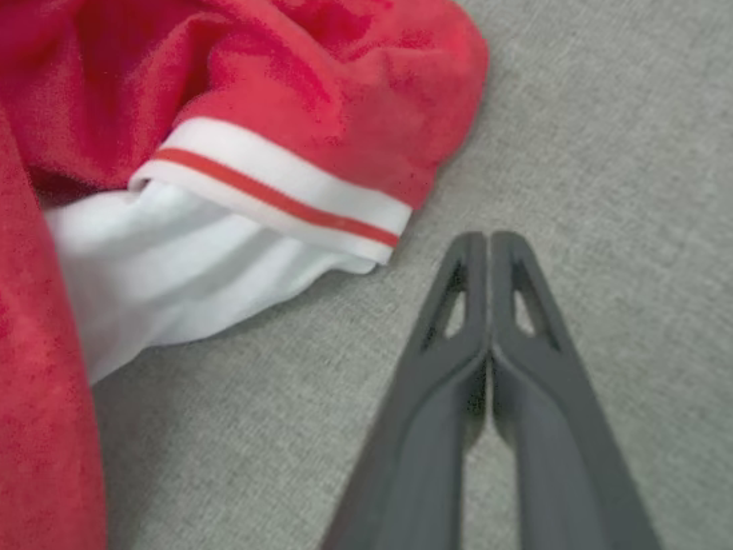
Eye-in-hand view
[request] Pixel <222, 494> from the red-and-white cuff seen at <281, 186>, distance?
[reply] 8.4 cm
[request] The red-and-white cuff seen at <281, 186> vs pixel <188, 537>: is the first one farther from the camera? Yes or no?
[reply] no
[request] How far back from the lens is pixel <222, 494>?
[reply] 17.7 cm
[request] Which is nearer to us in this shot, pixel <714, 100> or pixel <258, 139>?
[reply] pixel <258, 139>
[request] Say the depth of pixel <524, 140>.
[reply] 17.7 cm
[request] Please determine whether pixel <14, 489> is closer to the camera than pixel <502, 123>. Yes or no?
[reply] yes
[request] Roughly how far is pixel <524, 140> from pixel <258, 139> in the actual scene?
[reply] 7.7 cm
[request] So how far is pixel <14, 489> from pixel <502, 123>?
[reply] 14.5 cm
